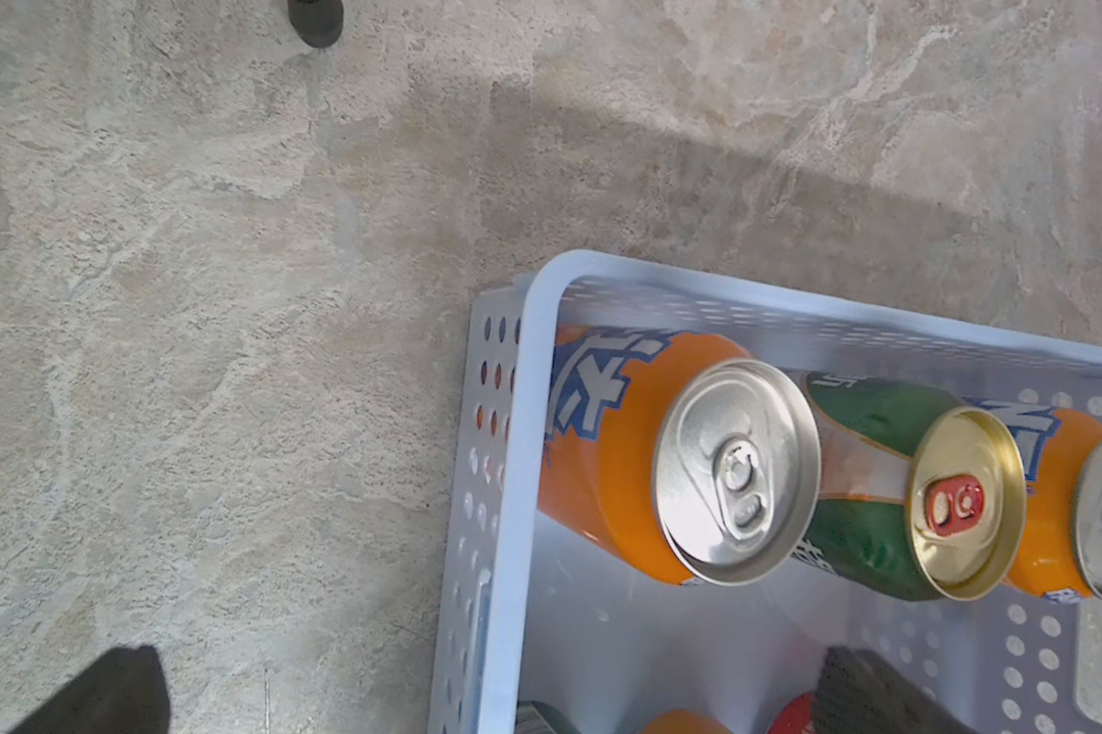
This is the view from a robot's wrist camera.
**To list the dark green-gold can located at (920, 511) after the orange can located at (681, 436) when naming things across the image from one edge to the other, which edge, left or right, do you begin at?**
left

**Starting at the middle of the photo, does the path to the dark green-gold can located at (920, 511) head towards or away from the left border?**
away from

